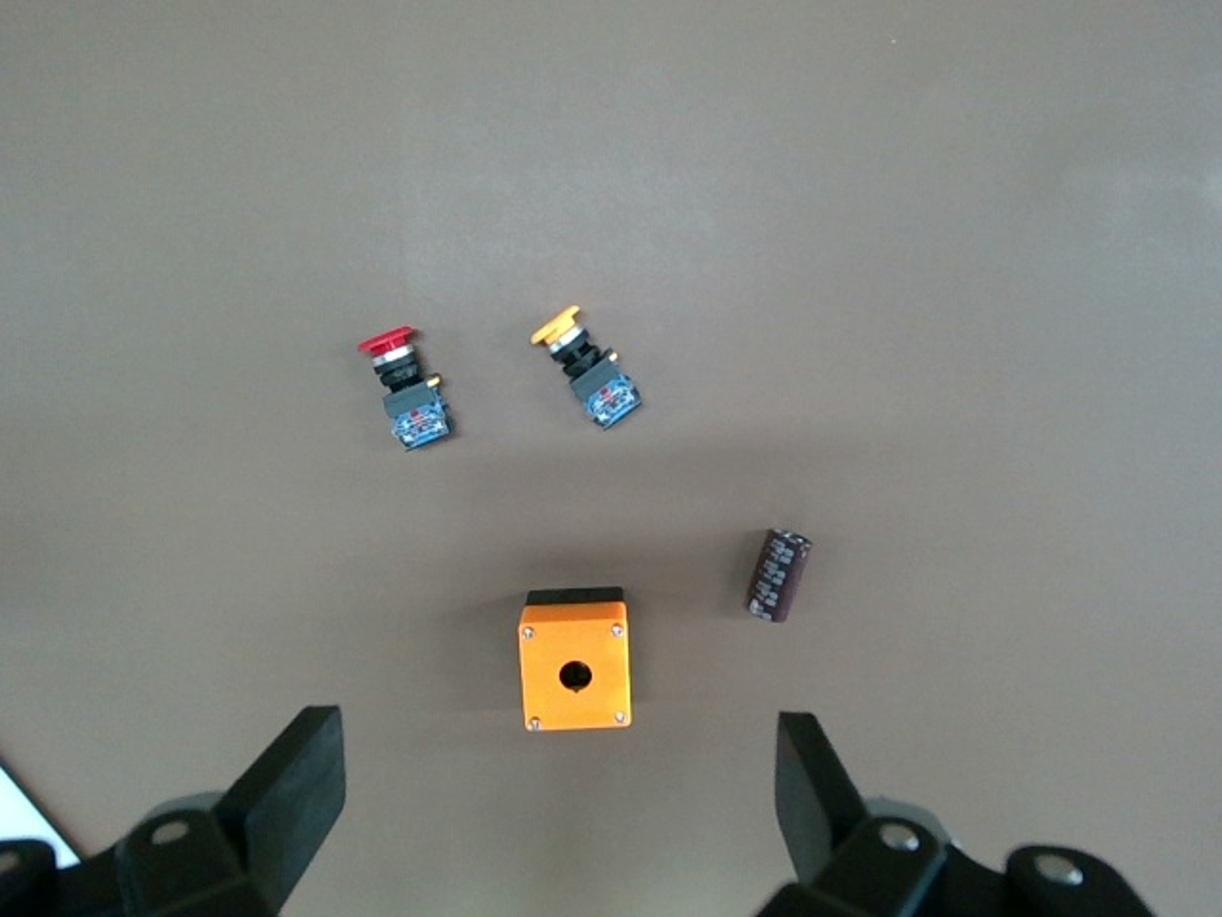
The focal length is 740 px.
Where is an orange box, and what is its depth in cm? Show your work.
Pixel: (569, 629)
Opposite edges: (571, 589), (576, 728)
Size in the image = √((576 − 571)² + (728 − 589)²) = 139 px
True size ≈ 9.7 cm
Distance = focal length × true size / size in the image = 740 × 9.7 / 139 = 51.6 cm
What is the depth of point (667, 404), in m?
0.52
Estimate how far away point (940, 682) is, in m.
0.57
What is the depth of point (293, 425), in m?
0.52
